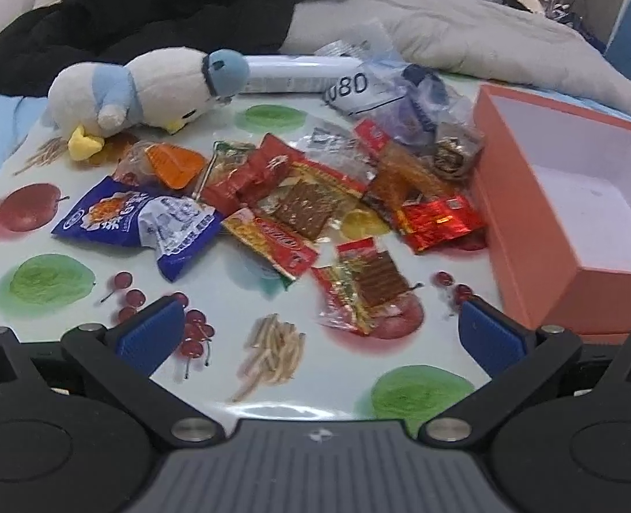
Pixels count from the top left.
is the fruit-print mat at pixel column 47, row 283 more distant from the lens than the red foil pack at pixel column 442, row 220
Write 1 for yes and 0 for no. 0
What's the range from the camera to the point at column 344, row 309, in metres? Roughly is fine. Its depth is about 0.39 m.
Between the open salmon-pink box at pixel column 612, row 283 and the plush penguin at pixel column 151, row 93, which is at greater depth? The plush penguin, I'd say.
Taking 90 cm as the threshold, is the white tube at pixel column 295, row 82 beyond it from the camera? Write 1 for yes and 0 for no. 0
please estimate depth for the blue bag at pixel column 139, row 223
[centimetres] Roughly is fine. Estimated at 39 cm.
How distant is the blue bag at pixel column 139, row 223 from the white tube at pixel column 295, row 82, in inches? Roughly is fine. ~14 in
